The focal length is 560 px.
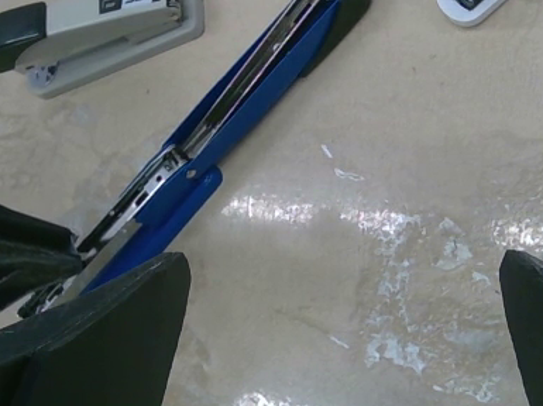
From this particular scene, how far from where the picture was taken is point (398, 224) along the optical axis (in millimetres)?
270

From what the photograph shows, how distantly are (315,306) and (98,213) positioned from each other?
0.17 m

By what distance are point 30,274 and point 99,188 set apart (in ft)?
0.31

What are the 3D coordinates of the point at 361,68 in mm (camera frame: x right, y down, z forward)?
(49, -73, 296)

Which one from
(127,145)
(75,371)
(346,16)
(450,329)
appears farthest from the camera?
(127,145)

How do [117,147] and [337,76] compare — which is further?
[117,147]

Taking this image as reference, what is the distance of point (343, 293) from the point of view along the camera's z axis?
27.9 centimetres

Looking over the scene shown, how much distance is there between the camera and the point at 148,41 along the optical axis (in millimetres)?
370

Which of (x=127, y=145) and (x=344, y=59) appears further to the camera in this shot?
(x=127, y=145)

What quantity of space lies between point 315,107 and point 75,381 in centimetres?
23.4

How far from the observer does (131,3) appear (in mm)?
340

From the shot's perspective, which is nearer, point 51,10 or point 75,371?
point 75,371

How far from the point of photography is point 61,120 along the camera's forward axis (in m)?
0.41

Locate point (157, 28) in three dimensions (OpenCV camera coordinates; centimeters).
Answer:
(-7.0, -10.9, 35.7)

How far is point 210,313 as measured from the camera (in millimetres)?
318

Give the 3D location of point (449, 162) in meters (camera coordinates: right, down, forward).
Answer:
(0.087, -0.020, 0.262)

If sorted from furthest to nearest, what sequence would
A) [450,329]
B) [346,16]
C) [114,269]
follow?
[114,269]
[346,16]
[450,329]

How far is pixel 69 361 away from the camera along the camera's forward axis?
93 millimetres

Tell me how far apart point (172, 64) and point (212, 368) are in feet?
0.63

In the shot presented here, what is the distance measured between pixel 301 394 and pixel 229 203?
0.369ft

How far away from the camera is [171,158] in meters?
0.32

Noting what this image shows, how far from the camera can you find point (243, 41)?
1.120ft

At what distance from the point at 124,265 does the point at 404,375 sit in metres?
0.17
